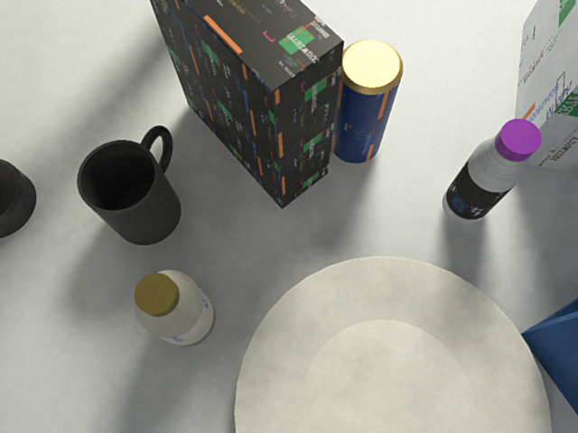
Of the can at (365,99) and the box at (259,83), the one nearer the lens is the box.
The mug at (127,183) lies at roughly 50.8 cm from the camera.
Of the pair the bottle at (491,171) and the surface at (356,300), the one farther out is the surface at (356,300).
From the lens, the surface at (366,327) is about 46.7 cm away.
In this image, the surface at (569,240) is behind the surface at (169,314) by roughly 11.9 cm.
The surface at (365,21) and the surface at (210,299) differ in depth, and the closer of them is the surface at (210,299).
The camera is separated from the surface at (411,176) by 52.2 cm.
